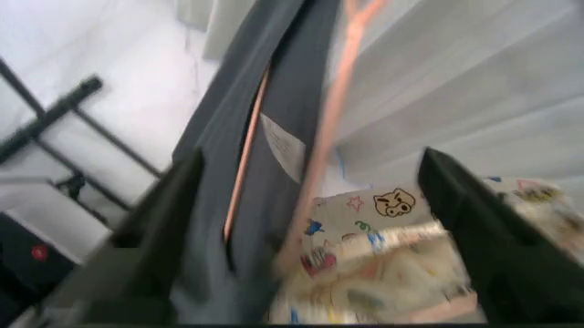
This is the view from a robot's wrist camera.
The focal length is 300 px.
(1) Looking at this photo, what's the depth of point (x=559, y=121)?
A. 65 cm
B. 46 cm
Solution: A. 65 cm
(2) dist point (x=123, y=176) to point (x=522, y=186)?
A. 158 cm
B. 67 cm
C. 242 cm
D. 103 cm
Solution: D. 103 cm
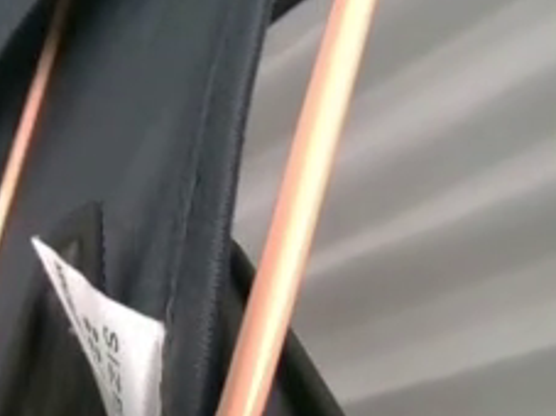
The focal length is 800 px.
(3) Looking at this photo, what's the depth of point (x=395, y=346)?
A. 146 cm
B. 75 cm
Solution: A. 146 cm
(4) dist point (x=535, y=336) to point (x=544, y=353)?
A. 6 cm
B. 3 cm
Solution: B. 3 cm
